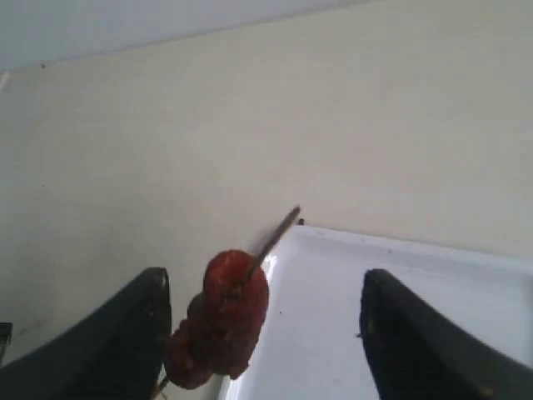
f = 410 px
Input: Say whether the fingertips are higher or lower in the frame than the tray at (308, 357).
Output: higher
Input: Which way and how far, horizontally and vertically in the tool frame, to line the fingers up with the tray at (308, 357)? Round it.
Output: right 3 cm, down 13 cm
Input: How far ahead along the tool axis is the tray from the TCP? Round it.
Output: 11 cm
